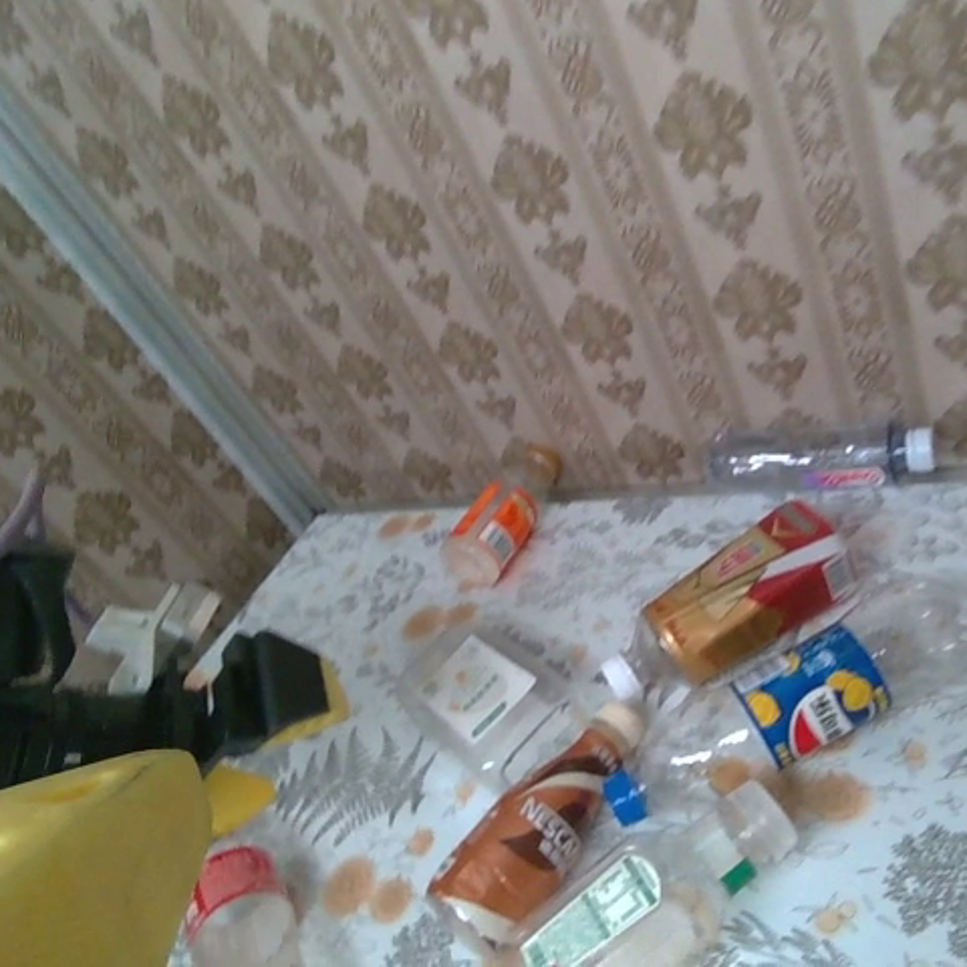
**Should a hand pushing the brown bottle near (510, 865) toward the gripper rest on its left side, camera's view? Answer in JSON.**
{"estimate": "yes"}

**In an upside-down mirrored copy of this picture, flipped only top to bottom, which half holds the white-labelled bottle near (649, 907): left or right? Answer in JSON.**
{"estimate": "right"}

